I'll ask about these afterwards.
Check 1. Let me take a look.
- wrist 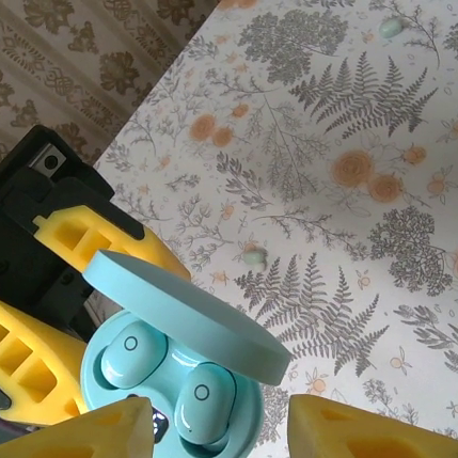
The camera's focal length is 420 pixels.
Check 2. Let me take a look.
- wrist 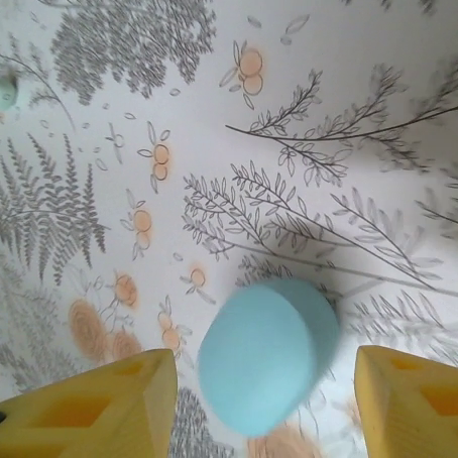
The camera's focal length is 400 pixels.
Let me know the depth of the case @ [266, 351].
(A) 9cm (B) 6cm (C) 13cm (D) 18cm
(C) 13cm
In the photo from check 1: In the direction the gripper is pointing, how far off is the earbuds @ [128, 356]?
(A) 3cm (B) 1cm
(A) 3cm
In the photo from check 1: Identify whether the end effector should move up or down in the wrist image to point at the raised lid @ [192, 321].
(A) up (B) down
(A) up
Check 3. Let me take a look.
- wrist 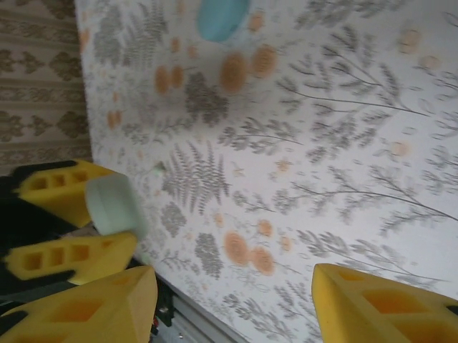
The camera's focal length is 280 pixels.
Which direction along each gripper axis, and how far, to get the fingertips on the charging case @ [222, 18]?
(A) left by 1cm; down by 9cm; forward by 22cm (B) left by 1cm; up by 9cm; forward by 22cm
(B) left by 1cm; up by 9cm; forward by 22cm
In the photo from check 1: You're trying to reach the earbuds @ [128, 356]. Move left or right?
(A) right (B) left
(B) left
